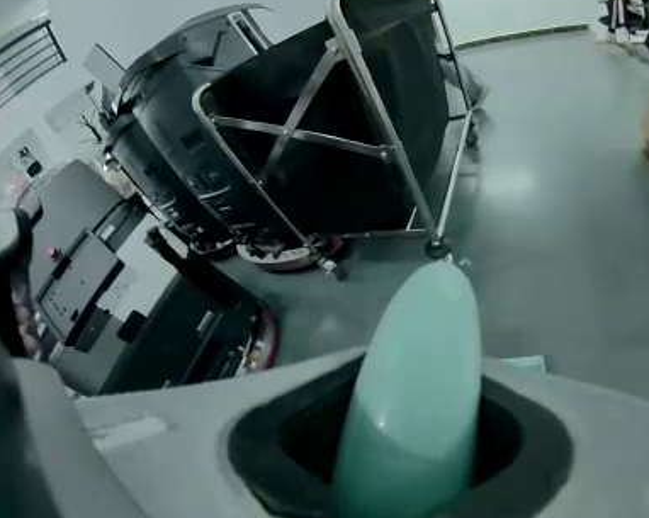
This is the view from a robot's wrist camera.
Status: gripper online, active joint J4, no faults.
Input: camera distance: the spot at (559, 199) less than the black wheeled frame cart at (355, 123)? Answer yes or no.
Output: No
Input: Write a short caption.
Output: A tilted wrist-camera view of a room with dark equipment and a wheeled cart on a smooth floor.
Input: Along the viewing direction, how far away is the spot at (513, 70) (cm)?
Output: 140.9 cm
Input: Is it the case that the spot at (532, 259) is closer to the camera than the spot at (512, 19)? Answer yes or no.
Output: Yes
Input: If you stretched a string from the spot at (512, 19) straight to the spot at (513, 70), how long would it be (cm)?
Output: 157.7 cm
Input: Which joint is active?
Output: J4
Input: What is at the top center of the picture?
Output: It is a black cart with a metal frame and wheels.
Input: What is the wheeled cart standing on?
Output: The smooth grey-green floor.
